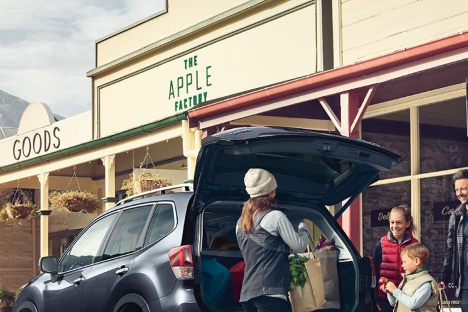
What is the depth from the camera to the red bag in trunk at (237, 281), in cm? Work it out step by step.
Opposite edges: (239, 261), (235, 300)
True size parallel to the image plane: about 32.4 cm
Size in pixels = sqrt((239 - 235)^2 + (300 - 261)^2) = 39 px
Focal length: about 1020 px
Distance from the camera = focal length * true size / size in pixels = 1020 * 32.4 / 39 = 847.4 cm
